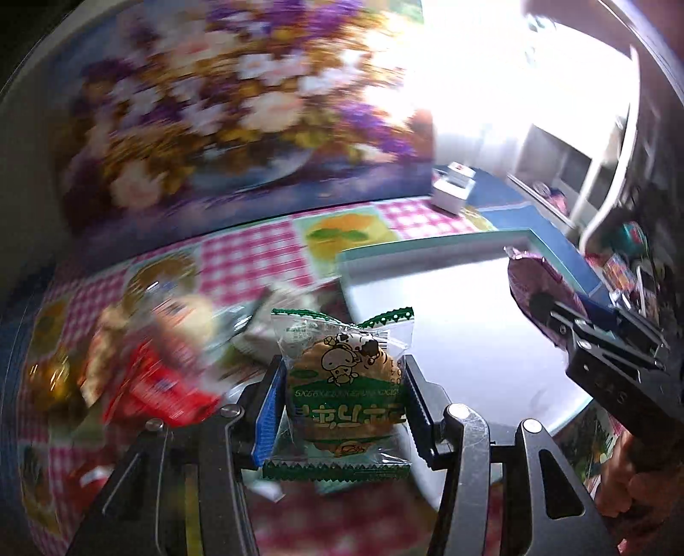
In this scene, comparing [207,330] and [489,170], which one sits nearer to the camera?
[207,330]

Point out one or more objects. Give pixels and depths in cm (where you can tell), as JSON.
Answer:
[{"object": "white box", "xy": [453, 188], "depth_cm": 35.6}, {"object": "floral painting", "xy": [239, 110], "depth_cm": 24.9}, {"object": "clear green-edged cookie packet", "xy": [345, 385]}, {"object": "pink checked tablecloth", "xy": [243, 255], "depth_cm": 29.1}]

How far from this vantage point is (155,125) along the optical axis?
0.217 metres

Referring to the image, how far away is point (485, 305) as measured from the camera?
0.803 ft

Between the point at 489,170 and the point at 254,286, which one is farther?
the point at 489,170

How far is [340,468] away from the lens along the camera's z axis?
90 mm

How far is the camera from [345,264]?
10.07 inches

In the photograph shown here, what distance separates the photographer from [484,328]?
0.743 ft

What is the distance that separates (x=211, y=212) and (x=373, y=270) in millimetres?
225

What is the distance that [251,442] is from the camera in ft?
0.214

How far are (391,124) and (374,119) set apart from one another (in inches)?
1.10

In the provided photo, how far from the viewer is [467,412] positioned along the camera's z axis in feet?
0.236

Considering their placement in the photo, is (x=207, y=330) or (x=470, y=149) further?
(x=470, y=149)

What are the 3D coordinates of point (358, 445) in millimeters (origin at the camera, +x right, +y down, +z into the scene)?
(7, 62, 95)

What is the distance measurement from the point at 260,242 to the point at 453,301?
0.230 m

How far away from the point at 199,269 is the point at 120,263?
165 millimetres

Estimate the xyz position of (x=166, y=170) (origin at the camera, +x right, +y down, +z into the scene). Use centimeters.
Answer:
(-22.4, -15.8, 25.6)

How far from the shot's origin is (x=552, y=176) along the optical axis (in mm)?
586
